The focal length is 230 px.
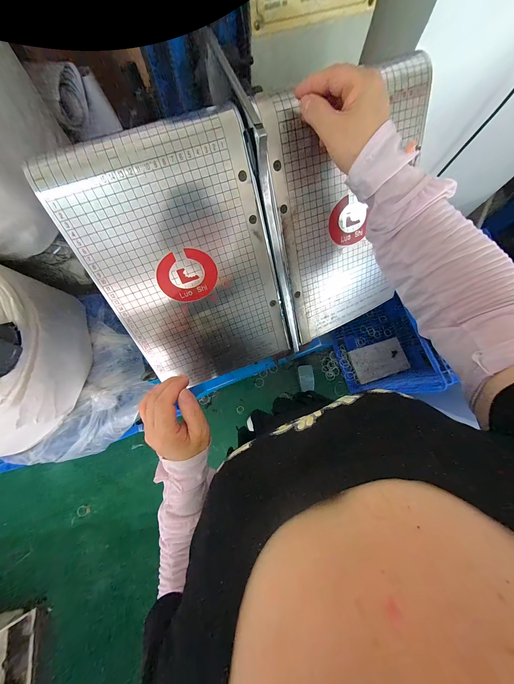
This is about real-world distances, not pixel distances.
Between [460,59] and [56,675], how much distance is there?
239.3 cm

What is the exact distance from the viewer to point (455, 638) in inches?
4.11

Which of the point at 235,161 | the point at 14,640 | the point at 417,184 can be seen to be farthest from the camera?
the point at 14,640

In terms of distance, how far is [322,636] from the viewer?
0.12 metres

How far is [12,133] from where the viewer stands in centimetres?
41.5

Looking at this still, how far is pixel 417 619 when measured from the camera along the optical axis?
0.11m

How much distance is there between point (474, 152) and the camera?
3.035ft

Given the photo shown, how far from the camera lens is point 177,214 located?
29.6 cm

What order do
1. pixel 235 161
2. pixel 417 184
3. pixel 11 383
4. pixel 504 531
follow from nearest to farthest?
pixel 504 531
pixel 417 184
pixel 235 161
pixel 11 383

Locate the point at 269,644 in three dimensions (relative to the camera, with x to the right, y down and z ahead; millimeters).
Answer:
(7, 167, 129)

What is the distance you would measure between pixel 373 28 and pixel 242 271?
59.9 cm

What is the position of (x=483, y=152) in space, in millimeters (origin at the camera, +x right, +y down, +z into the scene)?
(868, -726, 898)

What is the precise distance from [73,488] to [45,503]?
0.11m

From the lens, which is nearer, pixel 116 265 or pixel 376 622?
pixel 376 622

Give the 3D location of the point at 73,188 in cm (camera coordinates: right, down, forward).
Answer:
(-20.0, -16.8, 25.6)

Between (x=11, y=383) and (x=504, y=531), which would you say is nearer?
(x=504, y=531)

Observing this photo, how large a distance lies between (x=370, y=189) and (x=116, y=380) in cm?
71.3

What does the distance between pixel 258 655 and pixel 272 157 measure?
0.44m

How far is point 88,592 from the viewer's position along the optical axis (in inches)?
43.47

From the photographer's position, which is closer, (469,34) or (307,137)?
(307,137)

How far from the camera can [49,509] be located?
112.7 cm

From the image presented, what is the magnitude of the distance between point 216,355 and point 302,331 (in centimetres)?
16.4

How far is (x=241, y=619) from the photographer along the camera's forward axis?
14.3 cm
